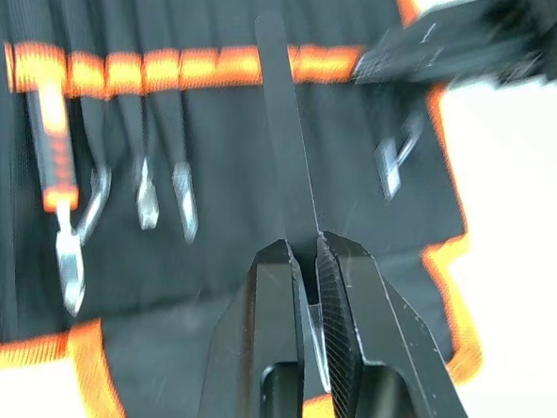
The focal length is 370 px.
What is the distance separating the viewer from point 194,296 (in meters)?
0.143

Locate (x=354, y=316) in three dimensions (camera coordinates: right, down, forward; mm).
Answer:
(13, 19, 64)

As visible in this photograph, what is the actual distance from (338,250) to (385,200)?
10.0 centimetres

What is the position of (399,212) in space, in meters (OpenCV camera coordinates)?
(0.056, 0.002, 0.174)

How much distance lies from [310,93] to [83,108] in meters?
0.096

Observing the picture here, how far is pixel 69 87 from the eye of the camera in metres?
0.139

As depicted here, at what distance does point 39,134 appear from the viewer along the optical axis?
0.128 m

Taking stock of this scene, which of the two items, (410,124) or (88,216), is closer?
(88,216)

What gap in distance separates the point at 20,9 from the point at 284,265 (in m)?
0.135

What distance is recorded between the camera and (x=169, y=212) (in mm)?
149

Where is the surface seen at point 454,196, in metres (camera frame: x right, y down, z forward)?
(0.087, -0.006, 0.185)

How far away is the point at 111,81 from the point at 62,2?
0.106 feet

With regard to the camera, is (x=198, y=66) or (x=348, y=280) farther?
(x=198, y=66)

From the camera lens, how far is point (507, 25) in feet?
0.522

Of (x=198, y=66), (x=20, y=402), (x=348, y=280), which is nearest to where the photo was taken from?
(x=348, y=280)

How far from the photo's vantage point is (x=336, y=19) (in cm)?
18.0

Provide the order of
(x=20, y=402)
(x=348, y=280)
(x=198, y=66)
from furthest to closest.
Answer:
(x=198, y=66), (x=20, y=402), (x=348, y=280)

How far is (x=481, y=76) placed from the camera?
0.171 metres

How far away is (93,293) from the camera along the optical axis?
0.429ft

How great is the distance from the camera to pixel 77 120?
0.142 meters

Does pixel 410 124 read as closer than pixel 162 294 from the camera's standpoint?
No

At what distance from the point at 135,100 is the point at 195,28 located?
0.043 metres
